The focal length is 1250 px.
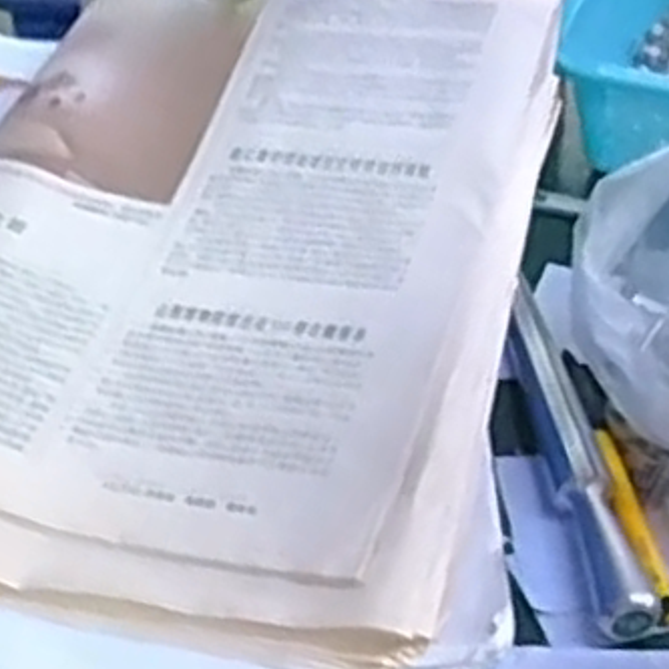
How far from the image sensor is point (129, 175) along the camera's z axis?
18.23 inches

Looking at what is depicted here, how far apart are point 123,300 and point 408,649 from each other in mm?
163

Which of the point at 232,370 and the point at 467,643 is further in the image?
the point at 232,370

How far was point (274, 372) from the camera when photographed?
0.39 m

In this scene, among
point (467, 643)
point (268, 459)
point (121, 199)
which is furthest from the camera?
point (121, 199)

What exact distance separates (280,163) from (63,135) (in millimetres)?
84

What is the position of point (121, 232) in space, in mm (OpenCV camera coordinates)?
(-74, -35, 443)

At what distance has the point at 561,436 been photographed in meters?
0.48

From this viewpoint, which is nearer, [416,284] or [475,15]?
[416,284]

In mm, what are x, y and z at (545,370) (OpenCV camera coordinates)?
(85, 15, 504)

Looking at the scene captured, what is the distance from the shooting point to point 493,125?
1.473ft

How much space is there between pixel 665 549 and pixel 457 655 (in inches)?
6.22

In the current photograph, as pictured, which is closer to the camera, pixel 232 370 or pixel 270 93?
pixel 232 370

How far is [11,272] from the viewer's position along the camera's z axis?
421mm

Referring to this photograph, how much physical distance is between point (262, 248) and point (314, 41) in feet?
0.34

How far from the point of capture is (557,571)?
1.470ft

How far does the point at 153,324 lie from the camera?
410 mm

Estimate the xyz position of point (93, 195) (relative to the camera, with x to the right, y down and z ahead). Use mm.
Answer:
(-85, -48, 454)

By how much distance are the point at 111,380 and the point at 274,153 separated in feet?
0.37

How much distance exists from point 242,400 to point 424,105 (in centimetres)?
14.0

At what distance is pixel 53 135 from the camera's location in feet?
1.55

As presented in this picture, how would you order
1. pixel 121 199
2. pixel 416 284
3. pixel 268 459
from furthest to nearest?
1. pixel 121 199
2. pixel 416 284
3. pixel 268 459

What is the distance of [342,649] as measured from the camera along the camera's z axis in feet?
1.05
